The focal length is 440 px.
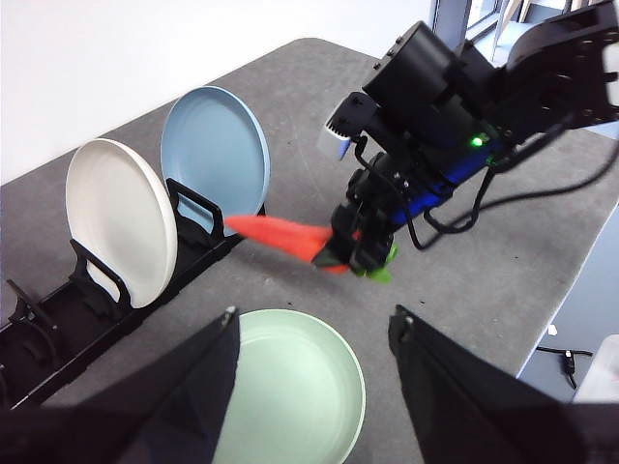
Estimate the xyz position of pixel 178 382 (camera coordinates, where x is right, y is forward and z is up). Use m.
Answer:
(-0.027, 0.087, -0.030)

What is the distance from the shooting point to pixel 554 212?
0.66 meters

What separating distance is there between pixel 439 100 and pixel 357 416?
30.2 centimetres

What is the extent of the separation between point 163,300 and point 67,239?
8.21 inches

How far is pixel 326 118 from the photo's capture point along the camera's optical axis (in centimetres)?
84.5

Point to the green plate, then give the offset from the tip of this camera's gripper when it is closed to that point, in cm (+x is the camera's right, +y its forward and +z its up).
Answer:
[296,382], offset (-2.2, 34.1, -13.4)

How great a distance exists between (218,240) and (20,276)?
0.884 feet

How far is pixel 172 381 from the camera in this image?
88 mm

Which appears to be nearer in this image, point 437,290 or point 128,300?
point 128,300

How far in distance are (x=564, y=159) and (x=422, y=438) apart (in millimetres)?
766

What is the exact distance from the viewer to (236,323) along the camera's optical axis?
0.12 metres

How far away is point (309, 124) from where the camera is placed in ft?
2.73

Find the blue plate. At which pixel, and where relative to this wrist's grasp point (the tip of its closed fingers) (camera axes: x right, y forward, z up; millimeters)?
[215,155], offset (-141, 477, 135)

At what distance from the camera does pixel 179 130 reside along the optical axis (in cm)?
62.1

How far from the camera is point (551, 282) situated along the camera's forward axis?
0.57 metres

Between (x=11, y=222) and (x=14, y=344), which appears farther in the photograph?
(x=11, y=222)

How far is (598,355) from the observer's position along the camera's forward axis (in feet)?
1.65

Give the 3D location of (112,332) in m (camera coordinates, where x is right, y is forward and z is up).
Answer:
(-0.236, 0.511, -0.115)

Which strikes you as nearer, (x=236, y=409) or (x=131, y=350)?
(x=236, y=409)

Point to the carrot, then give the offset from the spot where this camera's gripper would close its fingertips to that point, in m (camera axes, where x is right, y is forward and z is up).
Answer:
[280,236], offset (-0.040, 0.341, 0.023)
